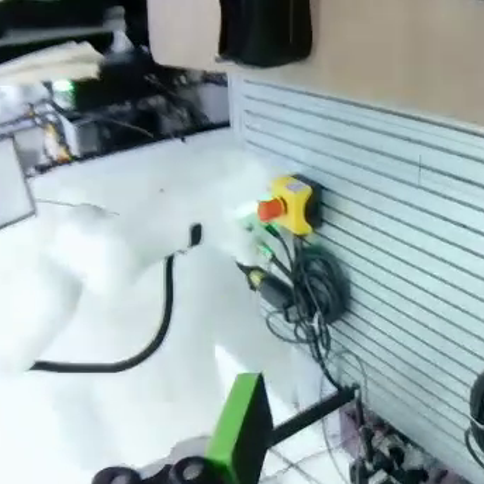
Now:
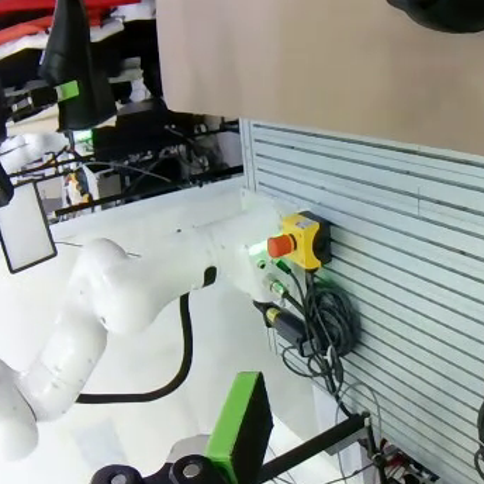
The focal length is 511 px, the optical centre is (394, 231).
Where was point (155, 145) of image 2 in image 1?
[133, 95]
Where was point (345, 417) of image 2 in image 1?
[332, 387]
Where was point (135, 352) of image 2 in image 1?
[114, 312]
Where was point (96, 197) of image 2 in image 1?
[75, 151]
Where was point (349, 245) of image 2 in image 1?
[342, 211]
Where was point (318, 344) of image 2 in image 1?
[305, 309]
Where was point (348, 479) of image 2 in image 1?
[333, 449]
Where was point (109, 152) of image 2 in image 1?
[87, 103]
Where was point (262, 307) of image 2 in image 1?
[246, 269]
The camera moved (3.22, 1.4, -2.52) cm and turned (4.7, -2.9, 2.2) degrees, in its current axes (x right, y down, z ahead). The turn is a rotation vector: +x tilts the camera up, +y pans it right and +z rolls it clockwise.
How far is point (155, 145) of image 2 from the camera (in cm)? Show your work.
In image 1: (133, 95)
Lens distortion: too large to triangulate
Depth ≈ 286.8 cm
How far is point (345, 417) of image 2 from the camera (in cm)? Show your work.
In image 1: (332, 387)
Lens distortion: too large to triangulate
Depth ≈ 103.4 cm
